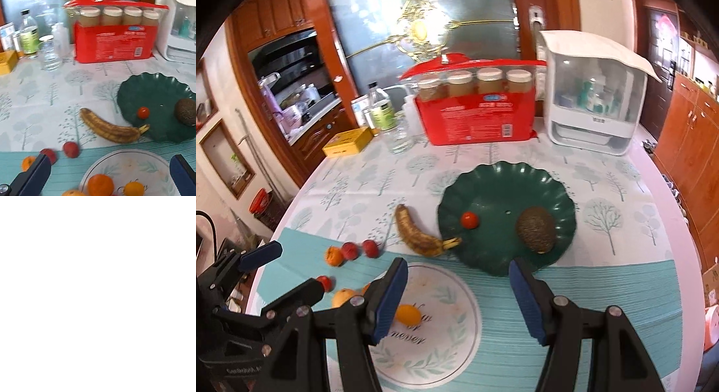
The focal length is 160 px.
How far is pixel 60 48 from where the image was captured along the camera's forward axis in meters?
0.53

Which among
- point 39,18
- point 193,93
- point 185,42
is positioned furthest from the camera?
point 39,18

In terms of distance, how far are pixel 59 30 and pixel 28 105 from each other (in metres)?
0.30

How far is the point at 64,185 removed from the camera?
0.26m

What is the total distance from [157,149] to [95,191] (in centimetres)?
16.5

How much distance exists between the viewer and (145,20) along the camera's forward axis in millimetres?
456

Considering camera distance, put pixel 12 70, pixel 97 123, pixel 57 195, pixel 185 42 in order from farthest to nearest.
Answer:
pixel 12 70
pixel 185 42
pixel 97 123
pixel 57 195

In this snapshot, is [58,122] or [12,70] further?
[12,70]

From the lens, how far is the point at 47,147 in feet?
1.03

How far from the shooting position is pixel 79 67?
52.8 centimetres

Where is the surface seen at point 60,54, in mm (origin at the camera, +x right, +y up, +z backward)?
(-131, 153, -532)

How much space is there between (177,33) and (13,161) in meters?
0.63

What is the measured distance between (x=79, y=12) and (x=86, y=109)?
0.915 ft

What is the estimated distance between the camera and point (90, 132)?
1.125ft

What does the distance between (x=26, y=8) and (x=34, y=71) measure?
31.1 cm

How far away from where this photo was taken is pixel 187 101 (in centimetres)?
33.7

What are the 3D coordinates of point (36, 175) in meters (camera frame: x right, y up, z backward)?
(-0.039, -0.047, -0.085)

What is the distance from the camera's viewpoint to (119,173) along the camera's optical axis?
0.28 meters

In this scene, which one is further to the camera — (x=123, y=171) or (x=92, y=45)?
(x=92, y=45)

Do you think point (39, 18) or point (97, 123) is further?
point (39, 18)

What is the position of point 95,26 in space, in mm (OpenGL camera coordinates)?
(-8, 209, -433)

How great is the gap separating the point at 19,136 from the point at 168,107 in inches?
14.89

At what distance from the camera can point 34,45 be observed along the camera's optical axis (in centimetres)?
56.0
